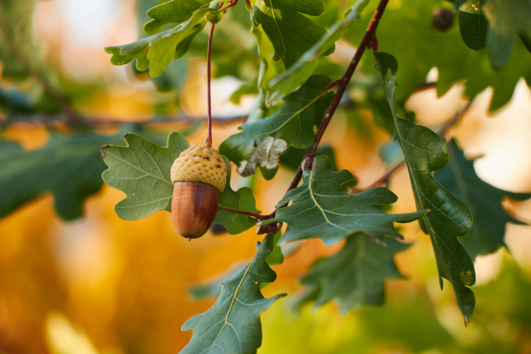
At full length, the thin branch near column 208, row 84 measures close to 4.4 centimeters.
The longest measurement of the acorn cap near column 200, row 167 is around 1.7 centimeters.
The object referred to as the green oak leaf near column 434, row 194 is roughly 8.2 centimeters long.
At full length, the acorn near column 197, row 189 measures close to 2.9 centimeters.
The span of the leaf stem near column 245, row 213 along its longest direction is 1.7 centimeters.
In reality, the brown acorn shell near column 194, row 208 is 1.4 centimeters wide.
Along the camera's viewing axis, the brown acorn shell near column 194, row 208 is 16.6 centimeters out.
